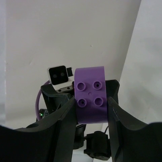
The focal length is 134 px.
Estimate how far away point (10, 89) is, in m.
0.667
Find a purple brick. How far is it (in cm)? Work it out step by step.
Position in the image: (90, 88)
Edge pixels: (88, 67), (92, 123)
Size in the image = √((92 − 88)² + (123 − 67)²) = 56 px
Actual size ≈ 5.6 cm
Depth = focal length × actual size ÷ size in the image = 134 × 5.6 ÷ 56 = 13.4 cm
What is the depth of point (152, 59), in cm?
41.8
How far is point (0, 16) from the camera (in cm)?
55.7
